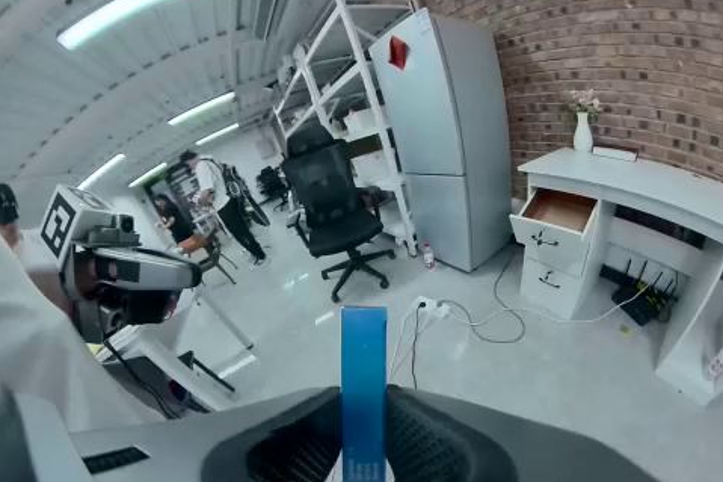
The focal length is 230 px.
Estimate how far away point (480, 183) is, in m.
1.29
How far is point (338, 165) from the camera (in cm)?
174.9
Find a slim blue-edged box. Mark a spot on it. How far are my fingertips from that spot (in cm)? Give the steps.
Where the fingertips would meet: at (347, 381), depth ≈ 10.7 cm
Slim blue-edged box: at (361, 392), depth ≈ 10.0 cm
Ahead = object depth - fingertip depth = 10.0 - 10.7 = -0.7 cm
Right of the fingertips ≈ 0.7 cm
Down from the fingertips ≈ 0.2 cm
Straight-line distance = √(ahead² + right² + down²) = √((-0.7)² + 0.7² + 0.2²) = 1.0 cm
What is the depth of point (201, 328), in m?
2.15
